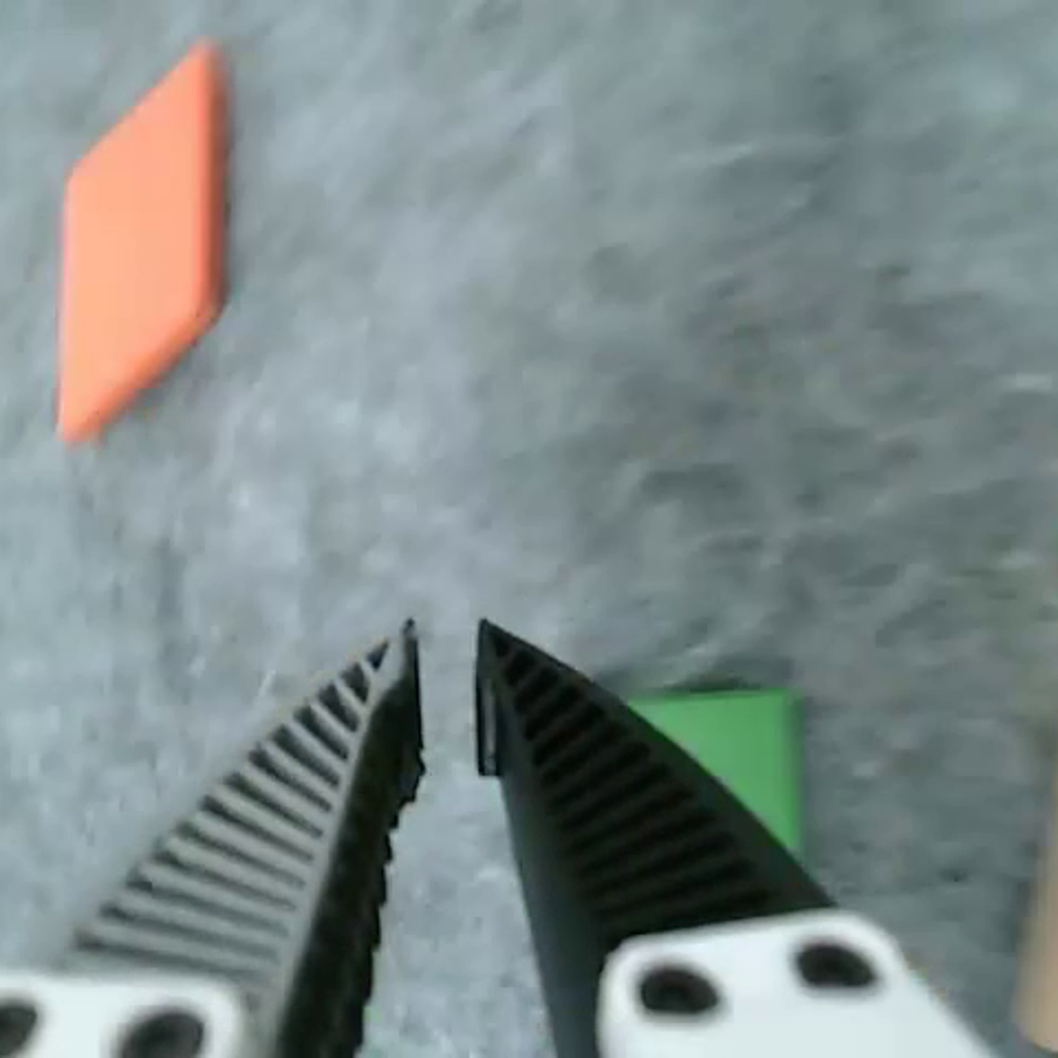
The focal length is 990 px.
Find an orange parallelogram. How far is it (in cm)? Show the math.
Position in the image: (142, 241)
Edges: (62, 239), (225, 243)
Span in the image = sqrt((225 - 62)**2 + (243 - 239)**2) = 163 px
Real span ~ 2.8 cm
Distance from the camera = focal length * real span / span in the image = 990 * 2.8 / 163 = 17.0 cm
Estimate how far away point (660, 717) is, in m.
0.17
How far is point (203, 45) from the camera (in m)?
0.18
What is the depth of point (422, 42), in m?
0.18
